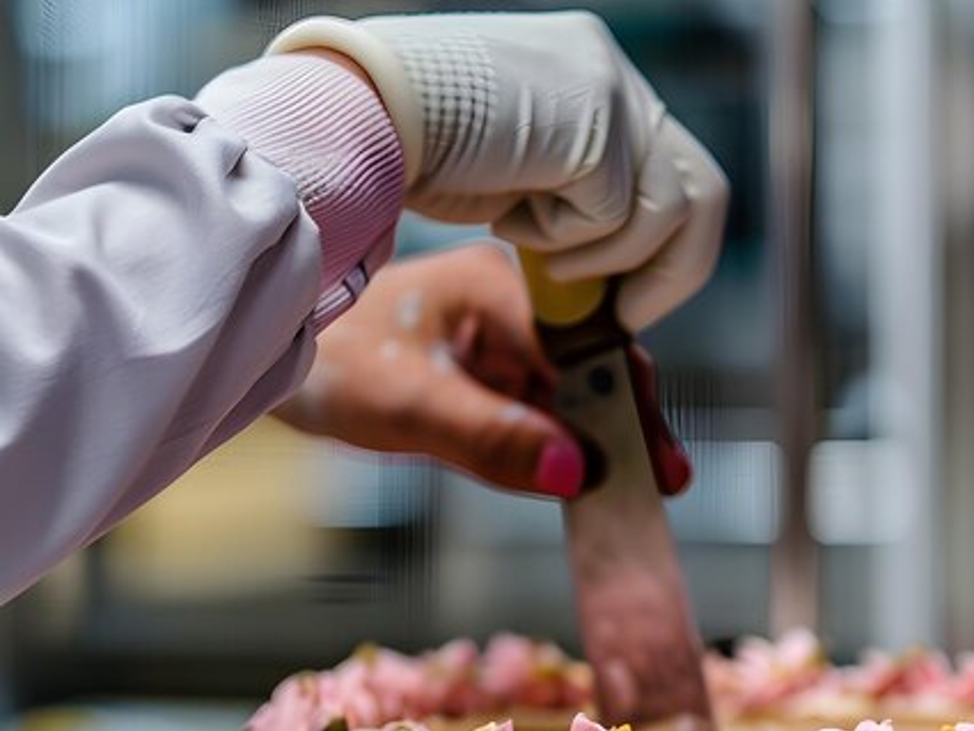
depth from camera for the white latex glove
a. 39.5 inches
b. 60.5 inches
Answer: a
